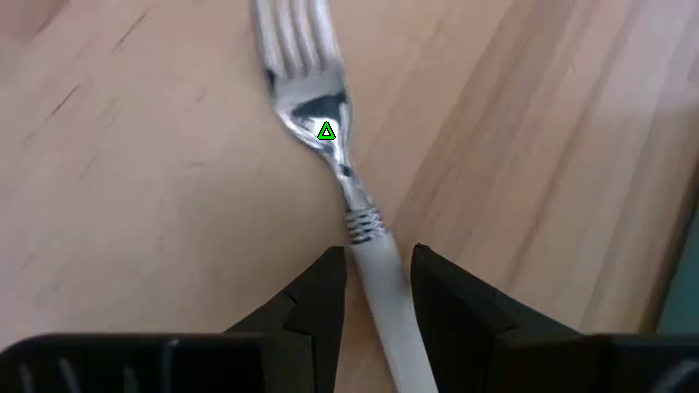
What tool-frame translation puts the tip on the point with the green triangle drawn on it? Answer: left by 16 mm; up by 38 mm; forward by 9 mm
